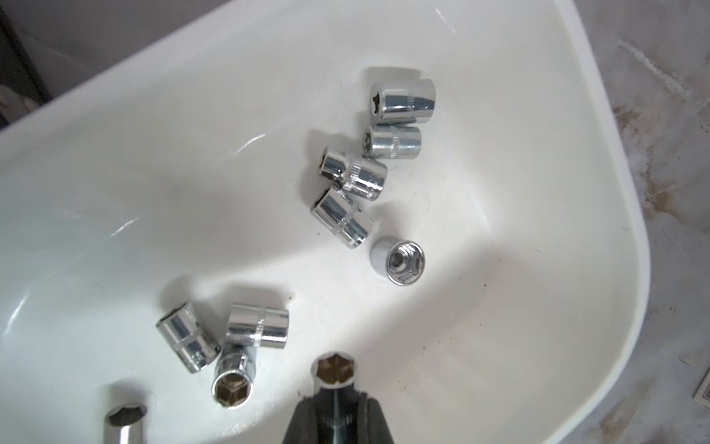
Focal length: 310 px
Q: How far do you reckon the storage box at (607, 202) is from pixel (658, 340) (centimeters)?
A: 18.2 centimeters.
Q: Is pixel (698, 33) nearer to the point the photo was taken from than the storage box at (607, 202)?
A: No.
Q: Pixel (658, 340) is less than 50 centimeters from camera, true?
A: Yes.
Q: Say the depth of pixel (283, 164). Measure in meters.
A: 0.133 meters.
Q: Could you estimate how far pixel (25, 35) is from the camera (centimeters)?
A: 10.8 centimeters.
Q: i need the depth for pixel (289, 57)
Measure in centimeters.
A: 10.7 centimeters.
